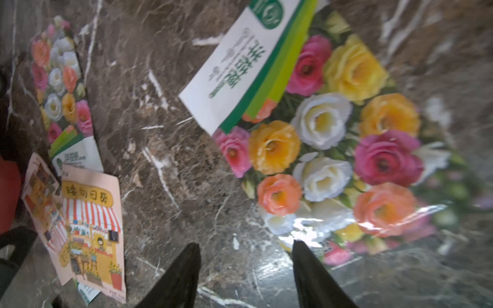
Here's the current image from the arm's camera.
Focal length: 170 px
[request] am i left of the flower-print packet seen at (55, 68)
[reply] Nope
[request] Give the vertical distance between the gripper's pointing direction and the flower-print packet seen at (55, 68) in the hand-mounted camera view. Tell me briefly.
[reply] Move 7.9 cm up.
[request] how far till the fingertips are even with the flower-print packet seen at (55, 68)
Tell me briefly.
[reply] Approx. 17.4 cm.
